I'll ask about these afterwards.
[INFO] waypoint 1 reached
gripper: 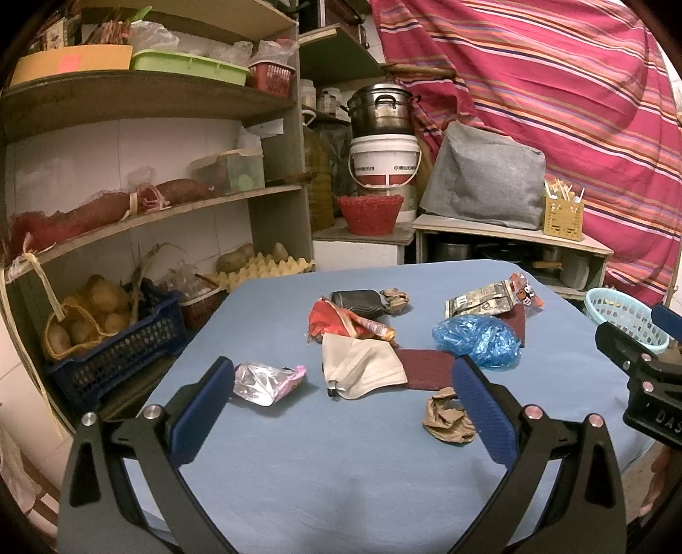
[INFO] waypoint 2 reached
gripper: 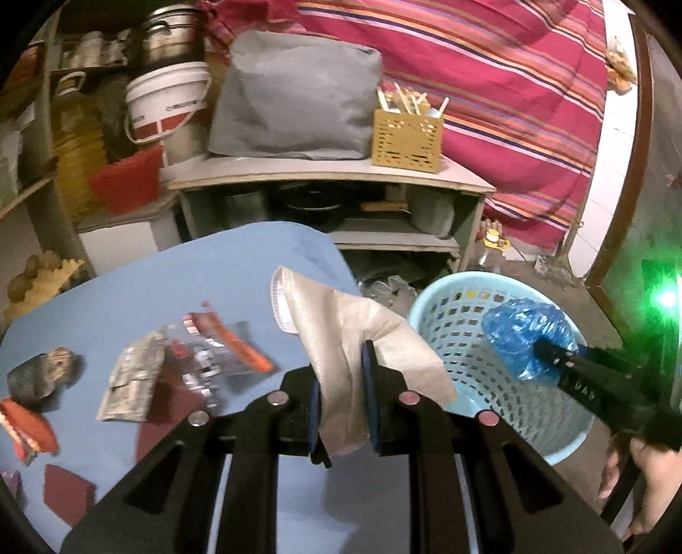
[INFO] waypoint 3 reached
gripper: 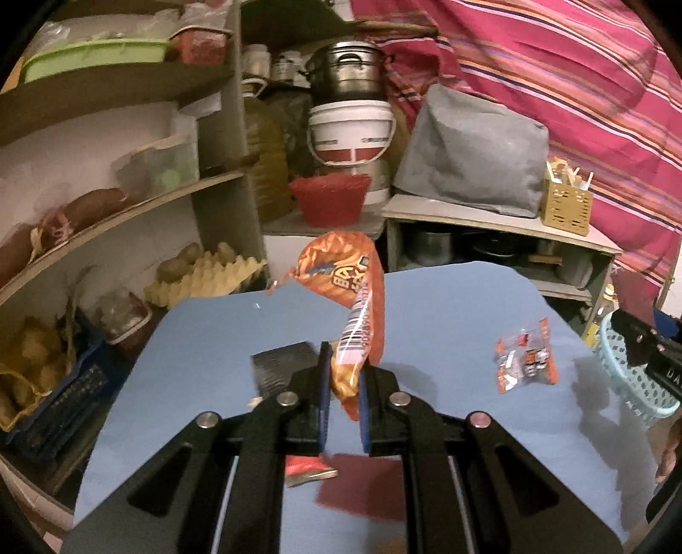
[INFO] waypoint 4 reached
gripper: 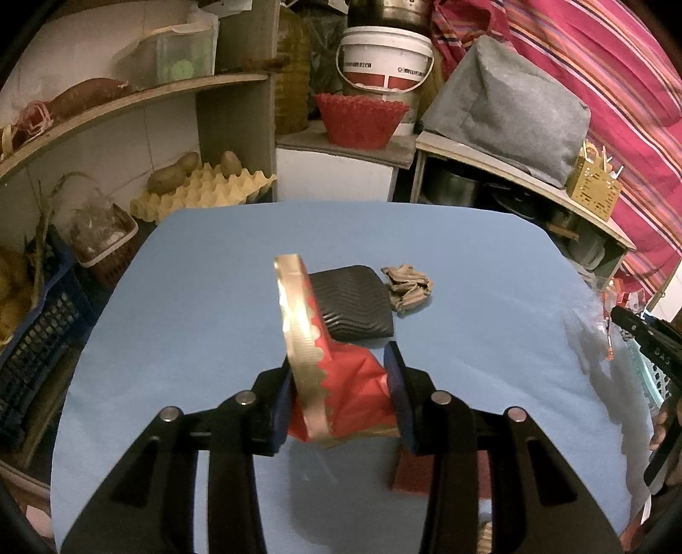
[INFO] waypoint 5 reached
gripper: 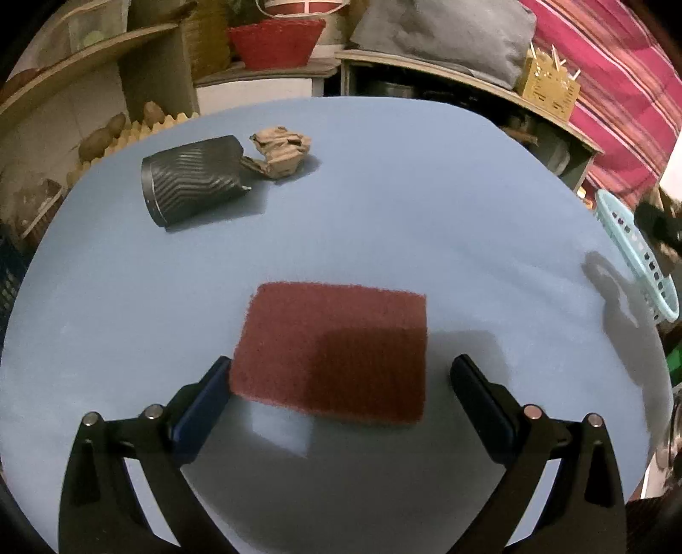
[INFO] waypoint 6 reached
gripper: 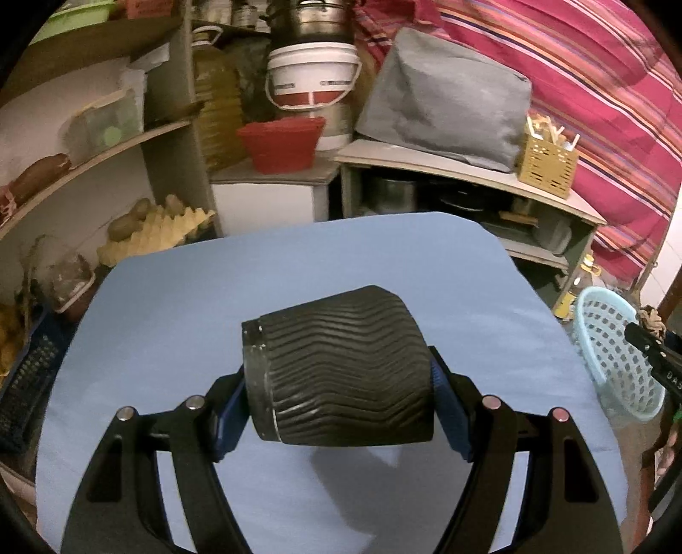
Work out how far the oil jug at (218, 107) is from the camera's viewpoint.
60.1 cm.

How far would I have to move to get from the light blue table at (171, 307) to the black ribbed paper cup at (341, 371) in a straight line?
31.7 cm.

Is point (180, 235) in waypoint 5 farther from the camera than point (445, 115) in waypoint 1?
No.

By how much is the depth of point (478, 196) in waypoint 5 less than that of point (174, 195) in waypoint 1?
29.5 cm.

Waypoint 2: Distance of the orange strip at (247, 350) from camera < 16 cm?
No.

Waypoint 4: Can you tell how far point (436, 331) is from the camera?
24.0 cm.

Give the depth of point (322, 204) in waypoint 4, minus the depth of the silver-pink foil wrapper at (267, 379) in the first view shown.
12.0 cm.

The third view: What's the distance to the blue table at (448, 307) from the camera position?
40.4 cm.

